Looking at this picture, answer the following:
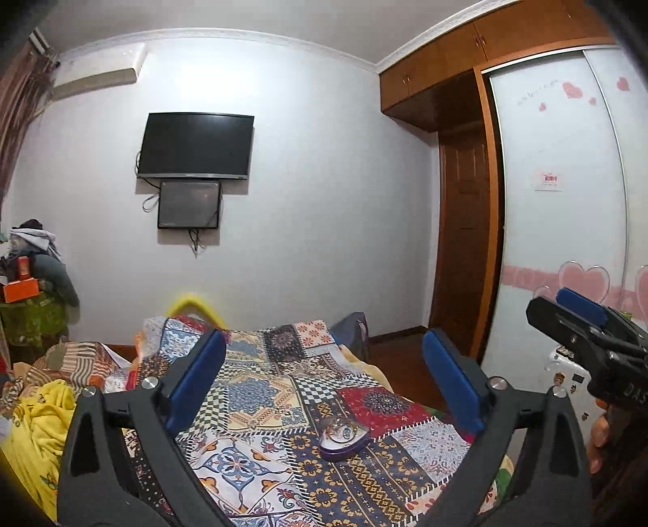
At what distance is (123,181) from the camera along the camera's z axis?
113.1cm

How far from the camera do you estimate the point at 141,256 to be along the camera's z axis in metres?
1.252

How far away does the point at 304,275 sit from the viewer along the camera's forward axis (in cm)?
173.6

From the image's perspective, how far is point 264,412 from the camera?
450mm

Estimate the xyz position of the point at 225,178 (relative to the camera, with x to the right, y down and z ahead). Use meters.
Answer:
(-0.607, -0.506, 1.381)

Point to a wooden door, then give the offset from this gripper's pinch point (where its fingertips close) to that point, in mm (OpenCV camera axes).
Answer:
[462, 243], offset (1180, -195, 1772)

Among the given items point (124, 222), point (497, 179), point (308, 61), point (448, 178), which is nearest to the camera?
point (497, 179)

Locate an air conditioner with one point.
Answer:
(99, 68)

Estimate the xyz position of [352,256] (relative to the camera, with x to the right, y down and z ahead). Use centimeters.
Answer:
(20.8, -3.7, 188.0)

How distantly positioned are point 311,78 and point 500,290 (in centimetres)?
193.3

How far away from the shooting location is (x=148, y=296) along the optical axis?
1.293 meters

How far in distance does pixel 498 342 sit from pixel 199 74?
250.9cm

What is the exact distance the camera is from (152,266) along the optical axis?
1.290m

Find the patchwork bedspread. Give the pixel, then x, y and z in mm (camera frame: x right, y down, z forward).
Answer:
(259, 389), at (-156, 306, 527)

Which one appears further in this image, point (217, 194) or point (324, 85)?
point (324, 85)

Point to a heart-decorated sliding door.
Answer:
[567, 202]

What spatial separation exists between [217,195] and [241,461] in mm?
1383

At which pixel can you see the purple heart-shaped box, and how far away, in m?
(343, 439), 0.369 m

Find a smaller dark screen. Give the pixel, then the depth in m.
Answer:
[190, 204], 1.291 m

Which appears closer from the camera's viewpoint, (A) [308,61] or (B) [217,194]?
(B) [217,194]

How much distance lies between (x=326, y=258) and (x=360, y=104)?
51.19 inches

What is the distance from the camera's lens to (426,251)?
2.237 m

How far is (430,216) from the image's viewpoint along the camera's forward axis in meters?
2.208
